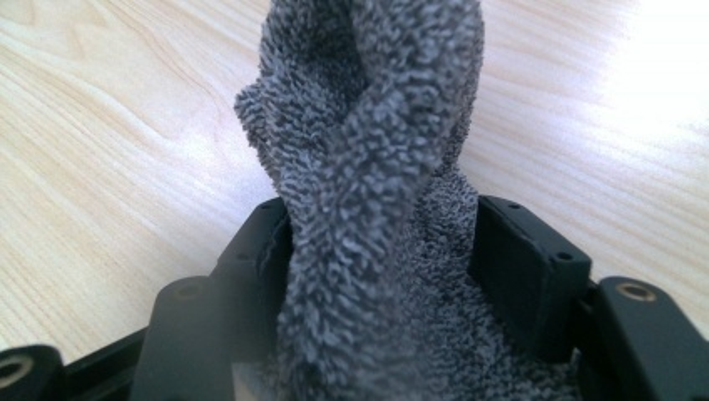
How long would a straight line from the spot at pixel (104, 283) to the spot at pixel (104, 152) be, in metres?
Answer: Roughly 0.056 metres.
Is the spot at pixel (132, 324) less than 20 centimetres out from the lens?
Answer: Yes
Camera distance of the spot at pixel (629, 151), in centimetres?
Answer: Around 15.4 centimetres.
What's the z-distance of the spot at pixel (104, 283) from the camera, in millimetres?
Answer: About 123 millimetres from the camera.
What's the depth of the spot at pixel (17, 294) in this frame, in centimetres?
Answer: Maybe 12.1 centimetres.
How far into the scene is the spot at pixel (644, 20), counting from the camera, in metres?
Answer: That's 0.194 metres.
